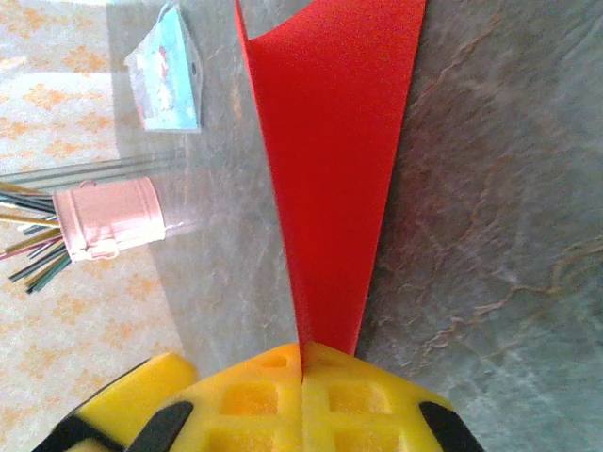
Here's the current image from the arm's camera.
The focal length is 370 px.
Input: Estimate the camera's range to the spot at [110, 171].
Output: about 765 mm
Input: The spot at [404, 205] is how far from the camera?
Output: about 120 mm
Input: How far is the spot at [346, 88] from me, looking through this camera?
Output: about 120 mm
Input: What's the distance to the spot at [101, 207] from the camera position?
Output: about 453 mm
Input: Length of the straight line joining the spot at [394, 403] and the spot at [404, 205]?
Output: about 70 mm
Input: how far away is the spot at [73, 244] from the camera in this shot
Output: about 435 mm
